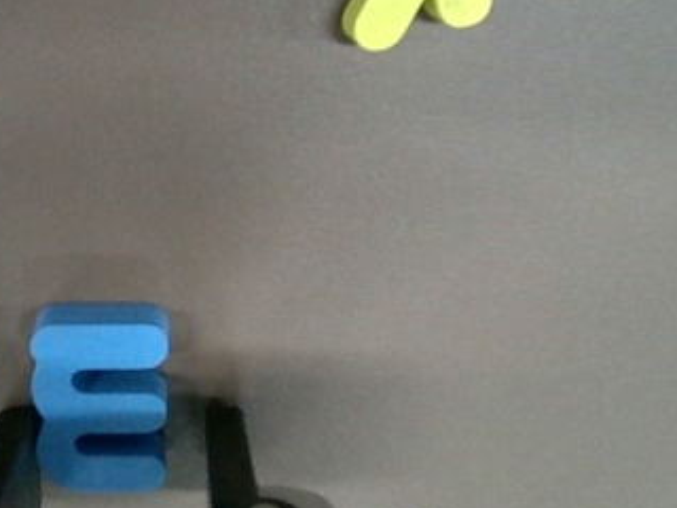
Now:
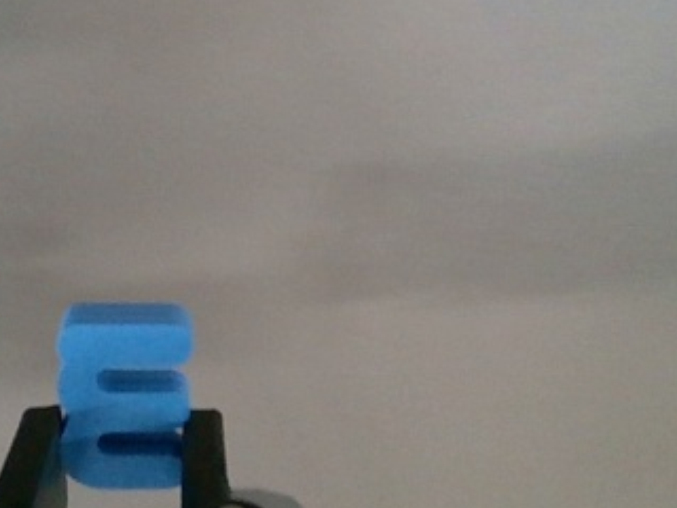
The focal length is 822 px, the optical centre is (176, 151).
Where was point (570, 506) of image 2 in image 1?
out of view
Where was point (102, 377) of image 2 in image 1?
moved
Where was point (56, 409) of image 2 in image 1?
on the gripper
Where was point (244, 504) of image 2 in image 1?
on the gripper
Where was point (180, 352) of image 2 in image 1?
moved
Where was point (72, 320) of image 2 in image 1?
moved
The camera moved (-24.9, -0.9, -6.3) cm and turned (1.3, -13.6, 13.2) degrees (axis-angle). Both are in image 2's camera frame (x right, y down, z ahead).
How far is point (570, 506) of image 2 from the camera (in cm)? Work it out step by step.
Match in image 1: out of view, so can't triangulate
Depth by eye ≈ 24.4 cm
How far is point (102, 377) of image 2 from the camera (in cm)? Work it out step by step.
Match in image 1: it moved, so can't triangulate
Depth by eye ≈ 14.7 cm
